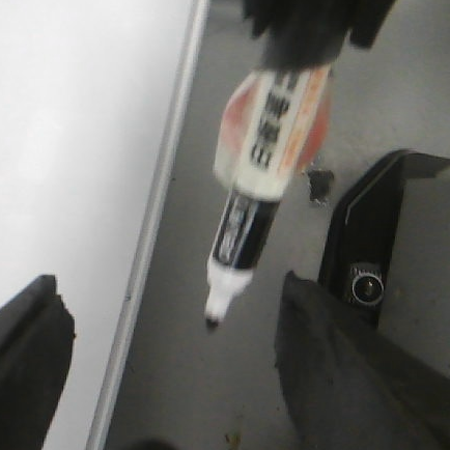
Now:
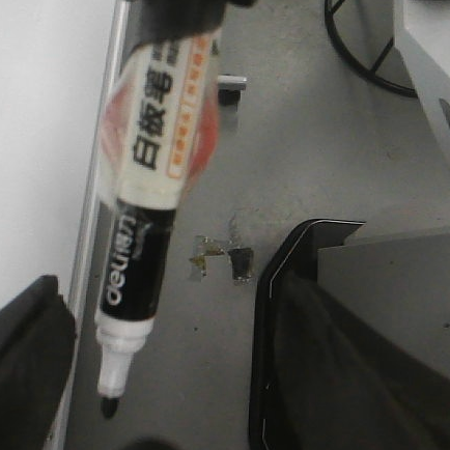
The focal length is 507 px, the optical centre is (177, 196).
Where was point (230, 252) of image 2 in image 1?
[310, 174]
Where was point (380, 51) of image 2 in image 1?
out of view
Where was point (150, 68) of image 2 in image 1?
moved
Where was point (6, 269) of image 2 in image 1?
[99, 148]
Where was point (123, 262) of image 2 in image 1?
moved
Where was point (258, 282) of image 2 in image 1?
[335, 207]
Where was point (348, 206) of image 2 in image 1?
[447, 139]
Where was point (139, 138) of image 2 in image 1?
moved
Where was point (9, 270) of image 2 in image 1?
[102, 149]
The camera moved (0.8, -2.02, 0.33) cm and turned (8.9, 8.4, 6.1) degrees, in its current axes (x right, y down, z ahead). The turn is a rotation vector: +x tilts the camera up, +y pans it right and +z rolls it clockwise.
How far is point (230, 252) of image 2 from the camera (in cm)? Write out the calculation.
Same point in image 1: (310, 174)
Lens distortion: small
Corrected for the turn = (310, 174) rotated by (-8.9, -8.4, -6.1) degrees = (234, 243)
Parallax in y = 243 - 252 = -9 px, too small to triangulate
Estimated depth: about 110.3 cm
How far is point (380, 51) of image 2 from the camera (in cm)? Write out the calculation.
Same point in image 1: out of view, so can't triangulate
Estimated depth: about 125.4 cm
